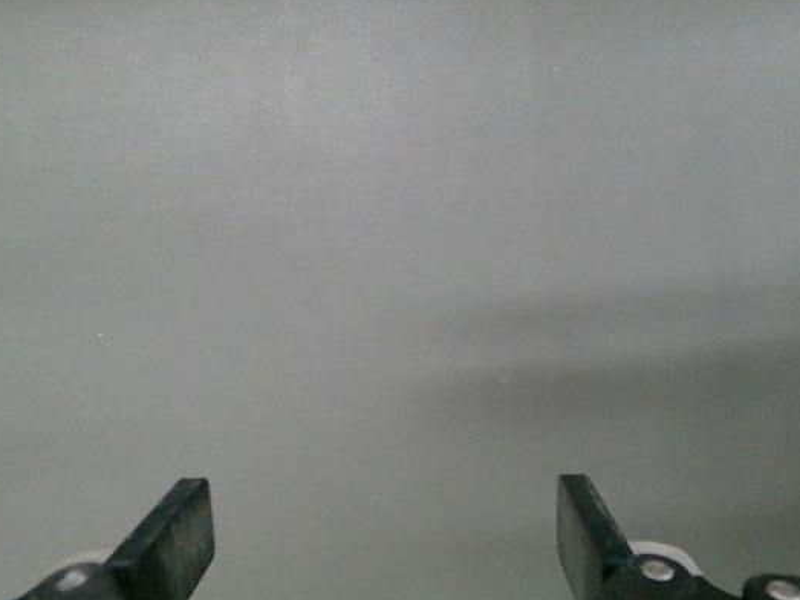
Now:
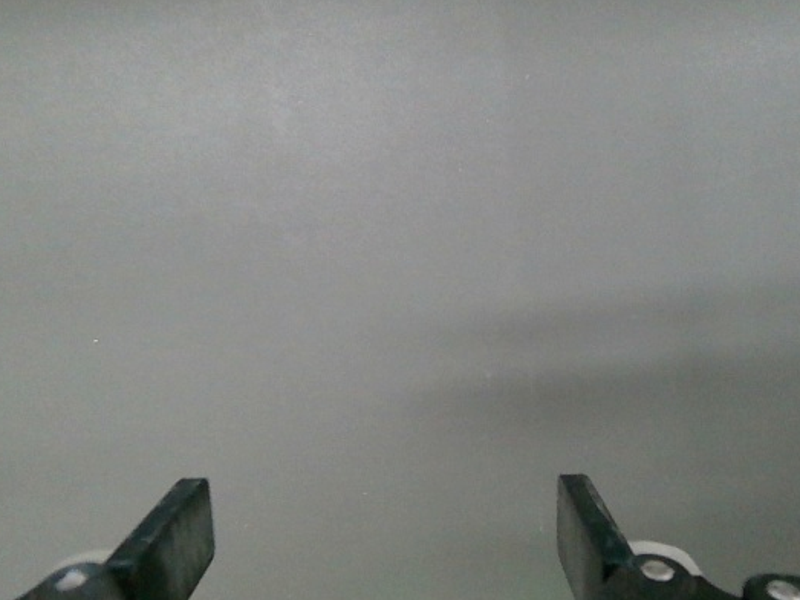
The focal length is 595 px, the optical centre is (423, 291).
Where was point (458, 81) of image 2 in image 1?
[482, 72]
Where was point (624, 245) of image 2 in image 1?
[652, 249]
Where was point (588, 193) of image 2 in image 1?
[615, 193]
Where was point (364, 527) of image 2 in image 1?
[372, 533]
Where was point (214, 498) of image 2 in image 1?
[215, 497]
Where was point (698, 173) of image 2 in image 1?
[733, 175]
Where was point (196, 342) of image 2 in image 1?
[203, 338]
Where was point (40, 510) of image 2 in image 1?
[41, 505]
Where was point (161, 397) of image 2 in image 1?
[165, 393]
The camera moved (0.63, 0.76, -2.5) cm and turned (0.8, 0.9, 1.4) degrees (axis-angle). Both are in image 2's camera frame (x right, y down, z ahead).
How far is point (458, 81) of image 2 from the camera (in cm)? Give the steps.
In image 1: (482, 72)
Lens distortion: small
With the camera's turn undone = (482, 72) rotated by (-0.8, -0.9, -1.4) degrees = (467, 80)
Parallax in x = 467 - 458 = 9 px, too small to triangulate
Estimated depth ~ 55.5 cm
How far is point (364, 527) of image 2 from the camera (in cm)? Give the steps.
In image 1: (372, 533)
Lens distortion: small
With the camera's turn undone = (372, 533) rotated by (-0.8, -0.9, -1.4) degrees = (368, 544)
Parallax in y = 544 - 527 = 17 px
Pixels from centre = 544 - 291 = 253 px
Depth = (focal length * move down - pixels from centre * move ahead) / parallax = (595 * 0.76 - 253 * (-2.5)) / 17 = (452.2 - (-632.5)) / 17 = 1084.7 / 17 = 63.8 cm
